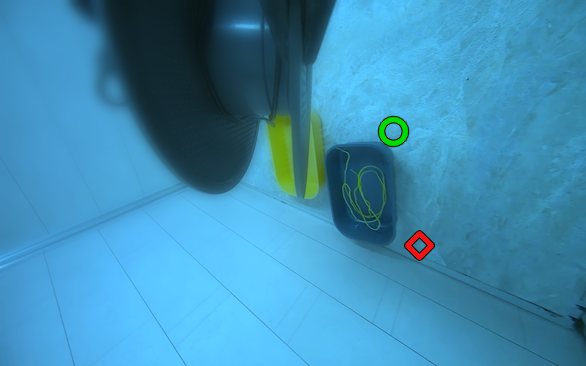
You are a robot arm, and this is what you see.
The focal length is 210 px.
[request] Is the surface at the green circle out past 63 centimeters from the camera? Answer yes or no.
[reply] No
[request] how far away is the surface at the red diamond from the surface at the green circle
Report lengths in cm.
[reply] 27.7 centimeters
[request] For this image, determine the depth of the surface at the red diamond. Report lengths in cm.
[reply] 51.3 centimeters
